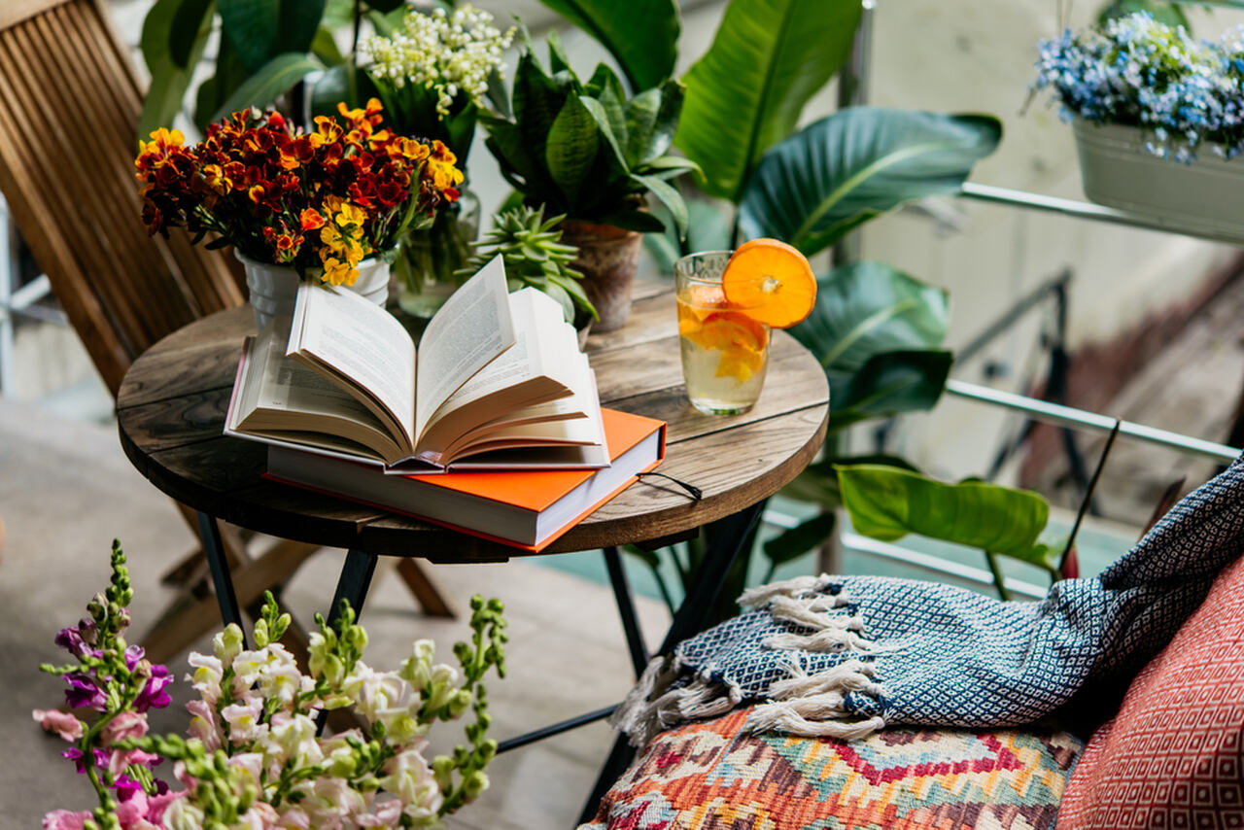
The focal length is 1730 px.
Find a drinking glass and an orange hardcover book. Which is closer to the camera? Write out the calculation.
Drinking glass: at (716, 338), depth: about 151.9 cm
Orange hardcover book: at (490, 493), depth: about 133.8 cm
Compare the depths: 133.8 < 151.9
Closer to the camera: orange hardcover book
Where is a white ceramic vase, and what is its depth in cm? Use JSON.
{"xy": [287, 287], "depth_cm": 153.0}
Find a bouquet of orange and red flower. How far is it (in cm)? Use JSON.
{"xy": [298, 188], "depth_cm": 145.7}
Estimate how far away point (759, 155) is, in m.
2.013
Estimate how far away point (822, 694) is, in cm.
137.3
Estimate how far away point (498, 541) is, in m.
1.352
